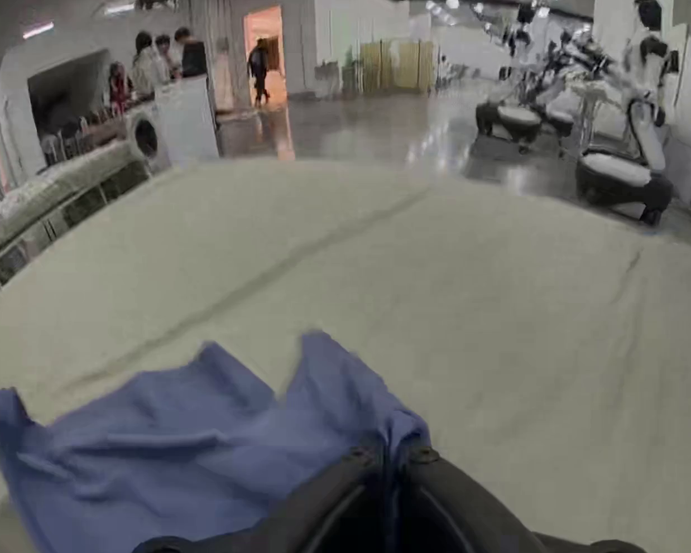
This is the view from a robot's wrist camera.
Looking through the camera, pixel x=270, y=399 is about 28.5 cm away.
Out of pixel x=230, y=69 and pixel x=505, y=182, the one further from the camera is pixel x=230, y=69.
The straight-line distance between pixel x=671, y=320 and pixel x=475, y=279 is 33.6 cm.
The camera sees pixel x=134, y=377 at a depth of 31.3 cm.
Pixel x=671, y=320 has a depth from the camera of 30.1 cm.
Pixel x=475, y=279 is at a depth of 41.3 cm.
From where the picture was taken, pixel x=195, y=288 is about 45.1 cm away.
